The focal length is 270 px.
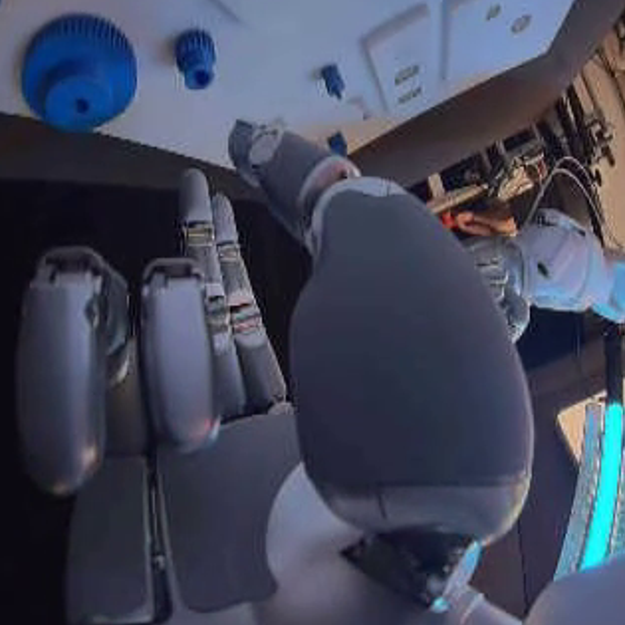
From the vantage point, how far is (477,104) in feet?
0.932

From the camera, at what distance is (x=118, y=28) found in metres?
0.069

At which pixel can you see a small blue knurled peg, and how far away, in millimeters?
[195,54], 93 millimeters

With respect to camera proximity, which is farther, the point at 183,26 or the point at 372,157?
the point at 372,157

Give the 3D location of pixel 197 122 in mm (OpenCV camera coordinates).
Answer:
(-83, -108, 158)

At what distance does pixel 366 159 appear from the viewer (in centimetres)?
35.6

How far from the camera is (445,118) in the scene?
0.990 feet

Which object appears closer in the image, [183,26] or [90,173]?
[183,26]

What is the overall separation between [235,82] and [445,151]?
1.511ft

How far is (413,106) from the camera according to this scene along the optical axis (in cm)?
24.0

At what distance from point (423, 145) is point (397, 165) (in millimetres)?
60

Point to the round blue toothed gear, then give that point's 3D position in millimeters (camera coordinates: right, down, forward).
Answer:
(78, 72), at (-100, -77, 64)

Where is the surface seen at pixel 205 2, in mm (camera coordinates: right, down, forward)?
(-48, -112, 80)

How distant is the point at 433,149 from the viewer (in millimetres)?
415

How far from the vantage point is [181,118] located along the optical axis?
146 millimetres

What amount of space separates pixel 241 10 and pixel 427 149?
412mm

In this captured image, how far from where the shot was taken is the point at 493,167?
1.161m

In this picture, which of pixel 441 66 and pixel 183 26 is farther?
pixel 441 66
